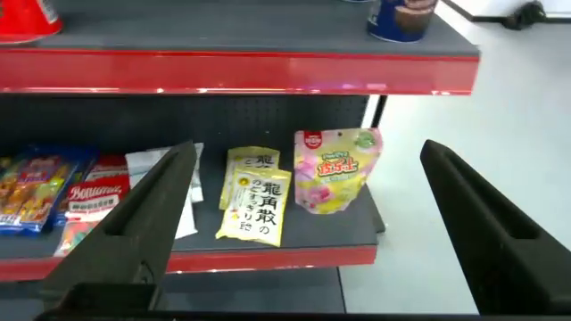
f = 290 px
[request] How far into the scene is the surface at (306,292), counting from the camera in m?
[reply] 0.96 meters
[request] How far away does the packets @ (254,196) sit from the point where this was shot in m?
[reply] 0.66 meters
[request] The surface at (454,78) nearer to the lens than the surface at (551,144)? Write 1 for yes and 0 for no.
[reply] 1
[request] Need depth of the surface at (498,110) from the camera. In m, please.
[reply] 1.88 meters
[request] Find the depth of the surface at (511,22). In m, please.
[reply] 2.81 meters
